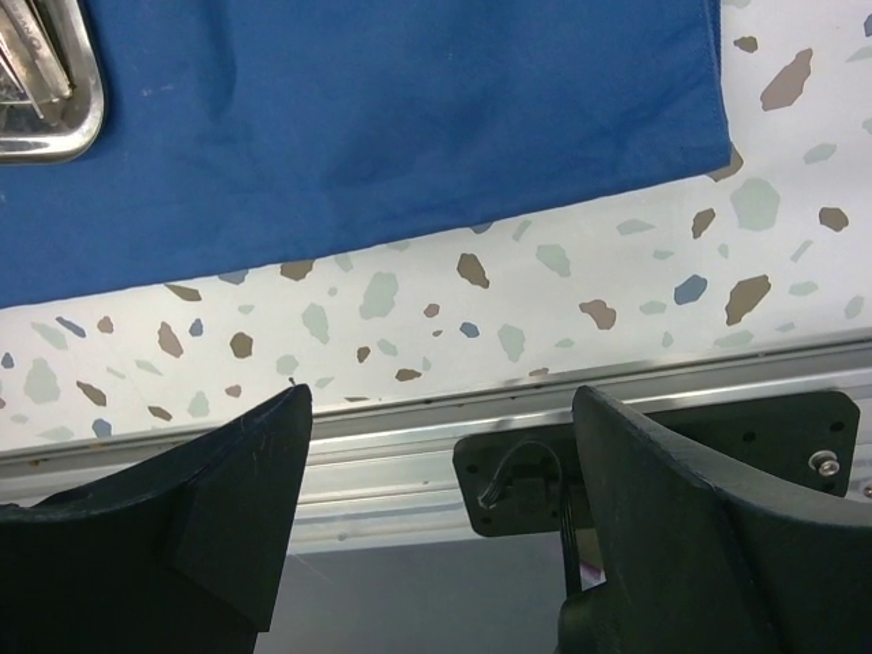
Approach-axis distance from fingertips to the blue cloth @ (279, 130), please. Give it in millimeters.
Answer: about 117 mm
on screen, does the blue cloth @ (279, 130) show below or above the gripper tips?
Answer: above
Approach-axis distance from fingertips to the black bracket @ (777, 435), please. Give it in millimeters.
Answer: about 51 mm
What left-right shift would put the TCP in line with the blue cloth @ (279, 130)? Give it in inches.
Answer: 2.6 in left
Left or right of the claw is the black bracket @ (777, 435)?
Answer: right
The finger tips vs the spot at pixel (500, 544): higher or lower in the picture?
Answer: higher
